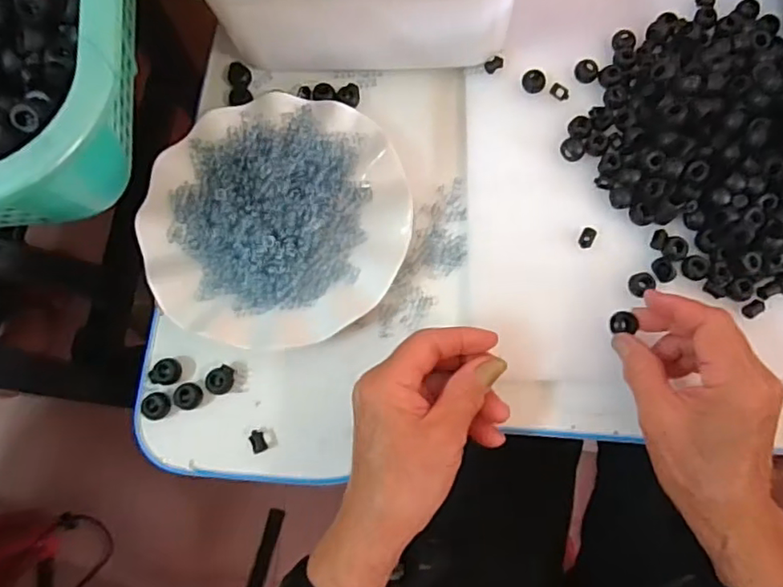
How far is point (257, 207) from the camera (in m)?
0.397
